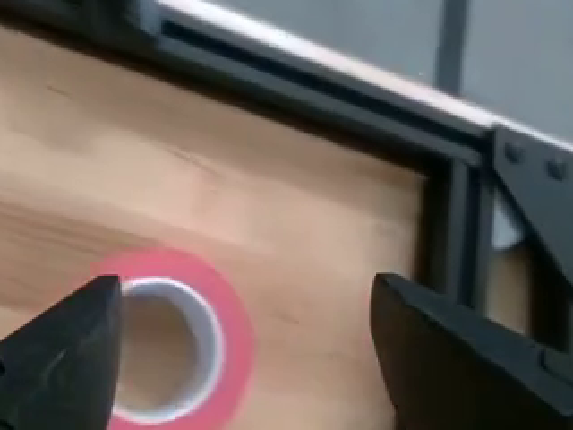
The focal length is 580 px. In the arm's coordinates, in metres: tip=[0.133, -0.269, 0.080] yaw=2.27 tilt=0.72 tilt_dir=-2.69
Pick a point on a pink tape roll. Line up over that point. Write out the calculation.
Pink tape roll: at (165, 357)
Where the gripper would land: (176, 342)
Offset right in the picture: about -0.004 m
Offset up in the picture: about -0.005 m
Picture right, in the arm's axes = (cos(yaw), sin(yaw)) = (cos(2.27), sin(2.27)) = (-0.644, 0.765)
Picture up, in the arm's axes = (-sin(yaw), cos(yaw)) = (-0.765, -0.644)
Move = offset right * picture right + offset up * picture up = -0.004 * (-0.644, 0.765) + (-0.005) * (-0.765, -0.644) = (0.006, 0.000) m
New position = tip + move = (0.133, -0.269) + (0.006, 0.000) = (0.139, -0.269) m
Distance to move = sqrt(0.006^2 + 0.000^2) = 0.006 m
Lined up to begin with (within 0.02 m)? 0.006 < 0.02, so yes
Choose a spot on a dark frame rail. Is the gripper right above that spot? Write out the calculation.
Dark frame rail: at (298, 63)
Where the gripper would land: (176, 342)
Offset right in the picture: about 0.041 m
Offset up in the picture: about 0.100 m
Picture right, in the arm's axes = (cos(yaw), sin(yaw)) = (cos(2.27), sin(2.27)) = (-0.644, 0.765)
Picture up, in the arm's axes = (-sin(yaw), cos(yaw)) = (-0.765, -0.644)
Move = offset right * picture right + offset up * picture up = 0.041 * (-0.644, 0.765) + 0.100 * (-0.765, -0.644) = (-0.103, -0.033) m
New position = tip + move = (0.133, -0.269) + (-0.103, -0.033) = (0.030, -0.302) m
Distance to move = sqrt((-0.103)^2 + (-0.033)^2) = 0.108 m
Lined up (within 0.02 m)? 0.108 >= 0.02, so no
